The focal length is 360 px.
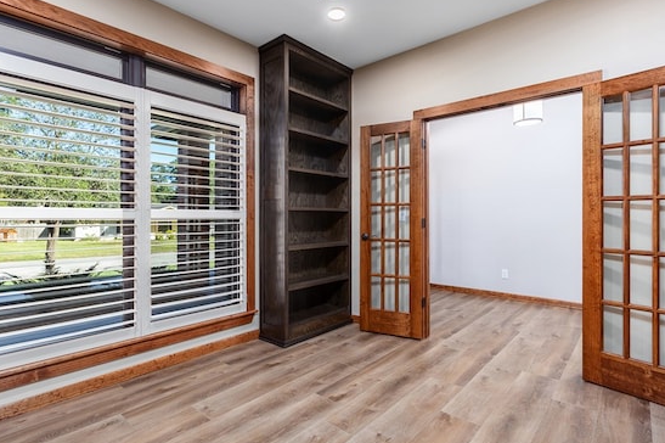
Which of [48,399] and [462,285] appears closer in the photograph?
[48,399]

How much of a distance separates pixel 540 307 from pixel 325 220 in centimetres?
306

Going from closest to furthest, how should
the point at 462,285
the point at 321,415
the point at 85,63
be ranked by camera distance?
the point at 321,415, the point at 85,63, the point at 462,285

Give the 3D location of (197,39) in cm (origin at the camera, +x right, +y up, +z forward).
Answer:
(-114, 154, 308)

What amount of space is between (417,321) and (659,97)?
2.46 metres

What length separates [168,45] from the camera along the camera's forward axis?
2882mm

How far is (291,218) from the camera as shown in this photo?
12.4 feet

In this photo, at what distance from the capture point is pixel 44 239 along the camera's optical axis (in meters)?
2.27

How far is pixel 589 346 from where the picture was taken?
249cm

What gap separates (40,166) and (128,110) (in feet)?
2.41

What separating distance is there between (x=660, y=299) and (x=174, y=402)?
3157 millimetres

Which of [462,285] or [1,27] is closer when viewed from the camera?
[1,27]

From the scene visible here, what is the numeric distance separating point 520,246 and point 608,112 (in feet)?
9.43

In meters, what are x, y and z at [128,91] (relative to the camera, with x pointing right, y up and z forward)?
(-1.48, 0.94, 2.63)

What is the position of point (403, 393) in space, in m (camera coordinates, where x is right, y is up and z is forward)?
(0.47, -1.15, 2.39)

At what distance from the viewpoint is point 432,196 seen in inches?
235

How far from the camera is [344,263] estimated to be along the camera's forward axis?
161 inches

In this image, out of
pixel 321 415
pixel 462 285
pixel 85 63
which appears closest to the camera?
pixel 321 415

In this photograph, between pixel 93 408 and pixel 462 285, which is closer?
pixel 93 408

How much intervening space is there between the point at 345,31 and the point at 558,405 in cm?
327

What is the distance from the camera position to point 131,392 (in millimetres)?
2435

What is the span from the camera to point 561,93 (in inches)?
107

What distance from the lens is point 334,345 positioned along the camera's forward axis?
3.33 metres
